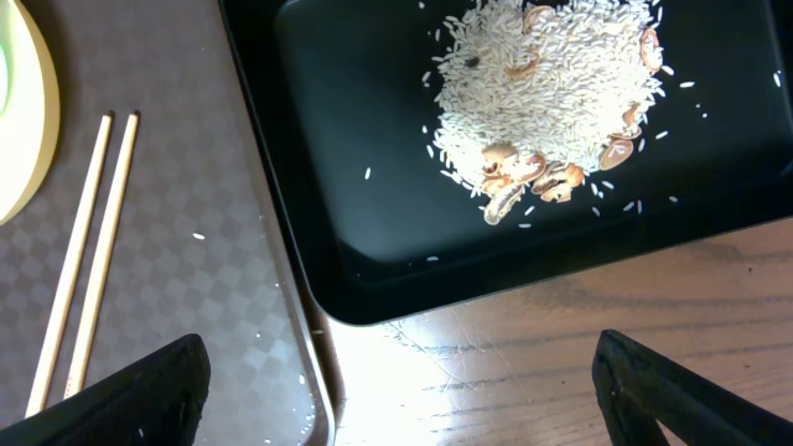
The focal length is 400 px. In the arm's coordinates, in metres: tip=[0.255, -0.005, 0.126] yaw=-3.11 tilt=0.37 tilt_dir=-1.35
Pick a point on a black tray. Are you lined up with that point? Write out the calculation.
Black tray: pixel (331, 55)
Spot straight below the gripper: (410, 266)
Offset right in the picture ≈ -0.045 m
Offset up in the picture ≈ 0.118 m
Picture right, in the arm's axes = (cos(yaw), sin(yaw)) = (cos(-3.11), sin(-3.11)) = (-1.000, -0.032)
Picture up, in the arm's axes = (-sin(yaw), cos(yaw)) = (0.032, -1.000)
Move = offset right × picture right + offset up × picture up = -0.045 × (-1.000, -0.032) + 0.118 × (0.032, -1.000) = (0.049, -0.117) m
Target = tip + move = (0.255, -0.005) + (0.049, -0.117) = (0.304, -0.122) m
Distance to move = √(0.049² + (-0.117)²) = 0.127 m
Lined up (within 0.02 m)? 0.127 ≥ 0.02, so no
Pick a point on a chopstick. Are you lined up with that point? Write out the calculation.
Chopstick: pixel (67, 280)
Spot straight below the gripper: (410, 266)
Offset right in the picture ≈ -0.215 m
Offset up in the picture ≈ -0.014 m
Picture right, in the arm's axes = (cos(yaw), sin(yaw)) = (cos(-3.11), sin(-3.11)) = (-1.000, -0.032)
Picture up, in the arm's axes = (-sin(yaw), cos(yaw)) = (0.032, -1.000)
Move = offset right × picture right + offset up × picture up = -0.215 × (-1.000, -0.032) + (-0.014) × (0.032, -1.000) = (0.215, 0.021) m
Target = tip + move = (0.255, -0.005) + (0.215, 0.021) = (0.470, 0.016) m
Distance to move = √(0.215² + 0.021²) = 0.216 m
Lined up (within 0.02 m)? 0.216 ≥ 0.02, so no
